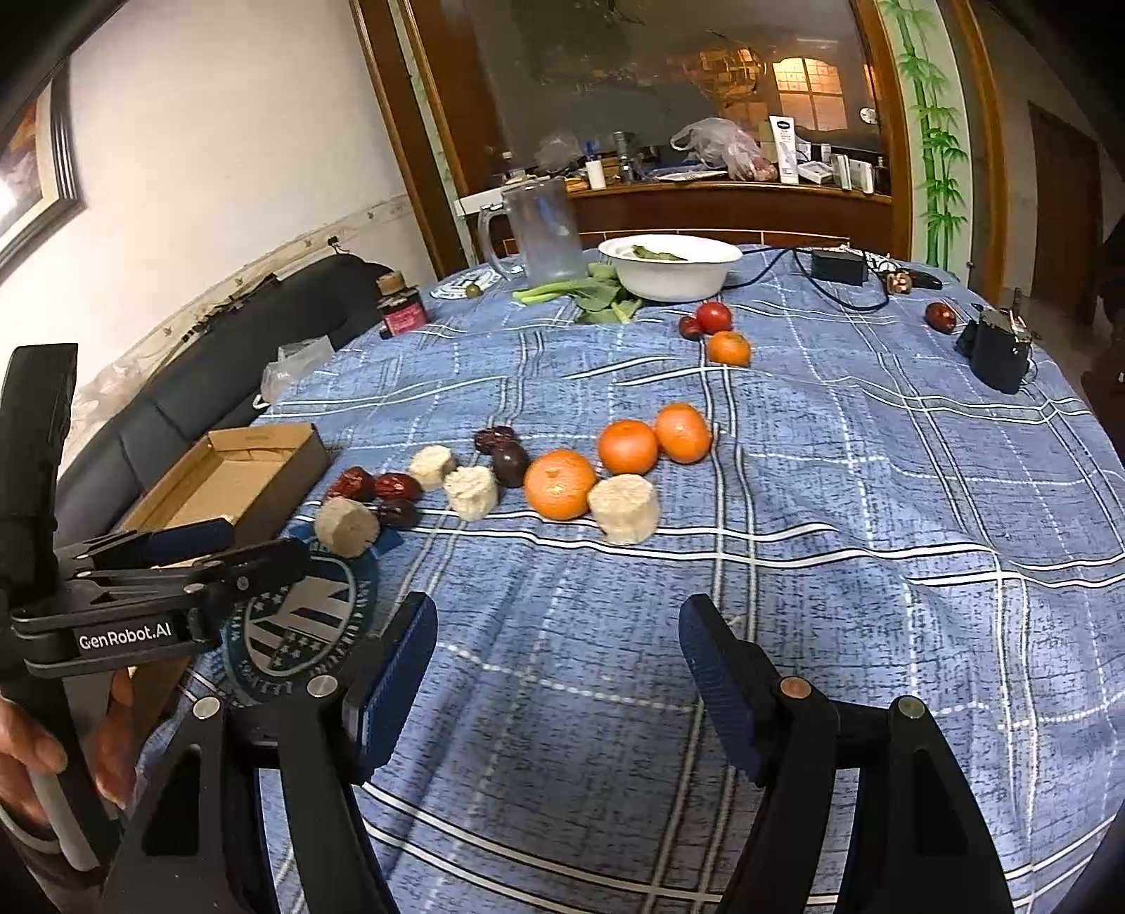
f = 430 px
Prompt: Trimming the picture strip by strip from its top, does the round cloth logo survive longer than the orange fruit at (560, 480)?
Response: yes

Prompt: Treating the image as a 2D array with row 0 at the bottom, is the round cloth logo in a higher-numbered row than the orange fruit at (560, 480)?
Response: no

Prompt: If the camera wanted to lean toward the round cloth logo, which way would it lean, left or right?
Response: left

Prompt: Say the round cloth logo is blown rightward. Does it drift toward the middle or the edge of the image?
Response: the middle

